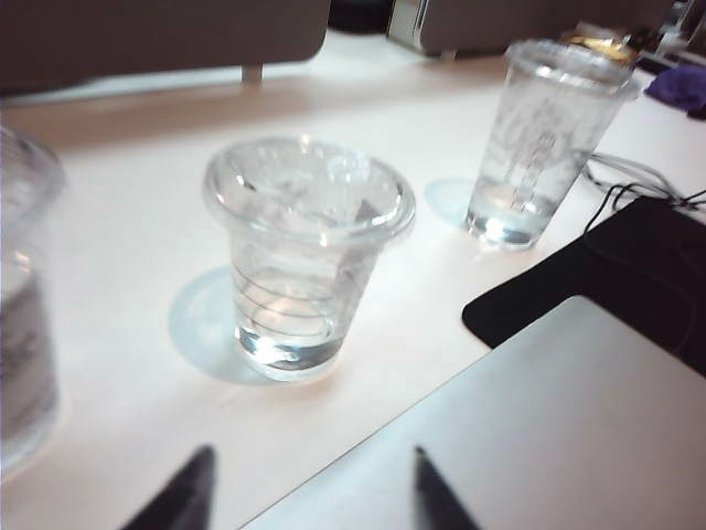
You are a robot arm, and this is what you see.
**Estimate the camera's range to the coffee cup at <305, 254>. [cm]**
The distance between the lens and the coffee cup at <305, 254> is 20.7 cm.

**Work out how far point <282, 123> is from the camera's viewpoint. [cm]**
From the viewpoint of this photo, point <282, 123> is 54.1 cm away.

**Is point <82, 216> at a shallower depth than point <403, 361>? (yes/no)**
no

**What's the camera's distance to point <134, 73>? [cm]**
The distance from the camera to point <134, 73> comes out to 49.0 cm.

